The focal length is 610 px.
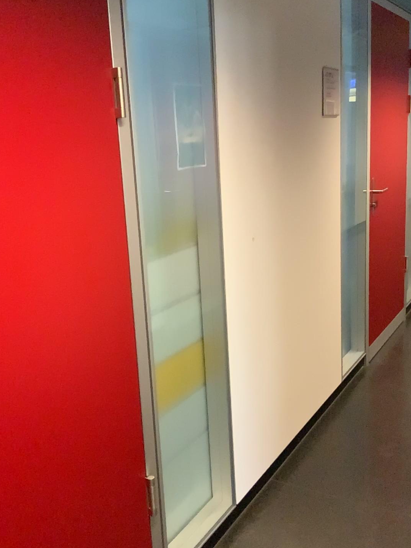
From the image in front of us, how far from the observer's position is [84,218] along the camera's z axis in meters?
1.47

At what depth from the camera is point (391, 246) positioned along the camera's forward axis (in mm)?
3994

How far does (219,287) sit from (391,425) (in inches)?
54.3

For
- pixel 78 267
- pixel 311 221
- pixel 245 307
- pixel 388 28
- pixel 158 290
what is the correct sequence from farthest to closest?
pixel 388 28 → pixel 311 221 → pixel 245 307 → pixel 158 290 → pixel 78 267

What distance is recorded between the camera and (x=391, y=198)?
3.89 meters

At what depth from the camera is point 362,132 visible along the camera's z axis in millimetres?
3414

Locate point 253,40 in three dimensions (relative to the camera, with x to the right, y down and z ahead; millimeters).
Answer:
(172, -832, 2163)

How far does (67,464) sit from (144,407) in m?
0.32

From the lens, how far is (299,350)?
279 cm

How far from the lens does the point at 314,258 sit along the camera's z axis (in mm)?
2887

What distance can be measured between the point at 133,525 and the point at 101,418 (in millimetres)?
383

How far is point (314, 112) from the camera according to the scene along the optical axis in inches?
108

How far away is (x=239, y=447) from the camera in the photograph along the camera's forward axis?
2320mm

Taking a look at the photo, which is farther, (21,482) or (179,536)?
(179,536)

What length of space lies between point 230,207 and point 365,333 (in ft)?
6.23

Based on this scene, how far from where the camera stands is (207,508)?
89.0 inches

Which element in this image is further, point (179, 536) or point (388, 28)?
point (388, 28)

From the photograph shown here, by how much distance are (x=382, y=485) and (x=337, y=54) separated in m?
1.97

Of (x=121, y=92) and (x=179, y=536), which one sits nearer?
(x=121, y=92)

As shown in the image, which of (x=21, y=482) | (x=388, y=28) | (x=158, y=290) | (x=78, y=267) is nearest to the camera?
(x=21, y=482)

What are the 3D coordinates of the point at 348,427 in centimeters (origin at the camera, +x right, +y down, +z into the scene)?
(70, 75, 300)

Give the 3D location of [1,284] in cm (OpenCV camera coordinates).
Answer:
(-43, 2, 126)

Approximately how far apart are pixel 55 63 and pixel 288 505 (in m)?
1.86
